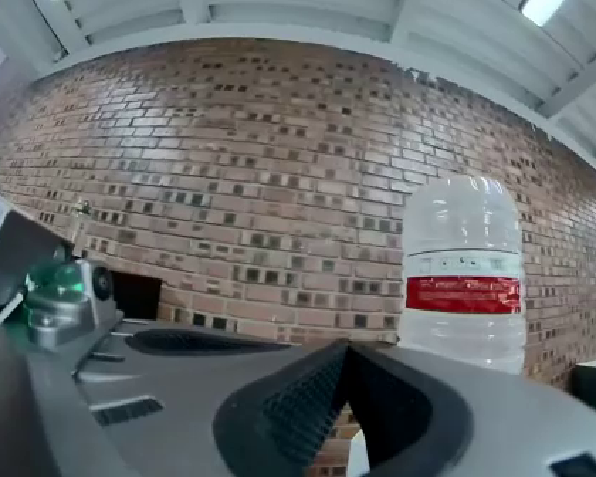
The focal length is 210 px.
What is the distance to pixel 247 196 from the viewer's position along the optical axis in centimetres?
79.0

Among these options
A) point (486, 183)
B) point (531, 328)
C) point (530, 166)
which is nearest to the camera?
point (486, 183)

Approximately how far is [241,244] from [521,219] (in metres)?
1.344

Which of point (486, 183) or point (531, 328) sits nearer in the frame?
point (486, 183)

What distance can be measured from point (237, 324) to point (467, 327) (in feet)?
2.145

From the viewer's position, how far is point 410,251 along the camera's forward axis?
0.349 meters

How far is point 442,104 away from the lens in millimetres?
901

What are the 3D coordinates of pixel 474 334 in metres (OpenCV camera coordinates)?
(0.238, 0.139, 0.219)

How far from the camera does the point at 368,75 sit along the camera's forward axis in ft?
3.092

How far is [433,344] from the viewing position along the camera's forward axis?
260 millimetres

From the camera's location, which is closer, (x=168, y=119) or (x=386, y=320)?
(x=386, y=320)

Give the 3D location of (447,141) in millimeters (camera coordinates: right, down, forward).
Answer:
(727, -497, 840)

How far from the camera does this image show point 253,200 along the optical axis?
786mm

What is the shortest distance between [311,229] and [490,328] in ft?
1.995

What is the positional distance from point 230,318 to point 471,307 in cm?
67.9

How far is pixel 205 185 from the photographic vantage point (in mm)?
807

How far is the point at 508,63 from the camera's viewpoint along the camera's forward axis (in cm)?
86.3

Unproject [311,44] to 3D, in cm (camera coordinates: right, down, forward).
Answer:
(2.0, -114.3, 101.5)

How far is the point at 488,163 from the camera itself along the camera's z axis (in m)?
0.809

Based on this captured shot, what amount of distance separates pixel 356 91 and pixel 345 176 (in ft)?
1.685

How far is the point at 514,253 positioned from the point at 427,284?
0.495 ft

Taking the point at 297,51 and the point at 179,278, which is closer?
the point at 179,278

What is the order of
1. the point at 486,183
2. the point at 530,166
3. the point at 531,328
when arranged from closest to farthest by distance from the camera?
the point at 486,183 < the point at 531,328 < the point at 530,166
